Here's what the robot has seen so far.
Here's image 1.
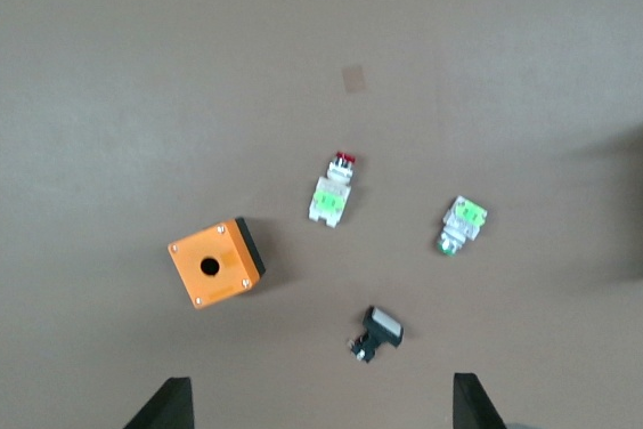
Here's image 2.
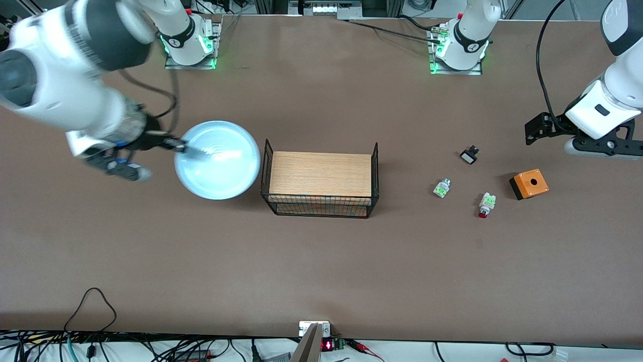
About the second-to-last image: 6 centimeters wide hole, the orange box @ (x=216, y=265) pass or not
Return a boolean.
false

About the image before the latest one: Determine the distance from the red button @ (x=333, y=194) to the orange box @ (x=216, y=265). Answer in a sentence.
The distance is about 15.2 centimeters.

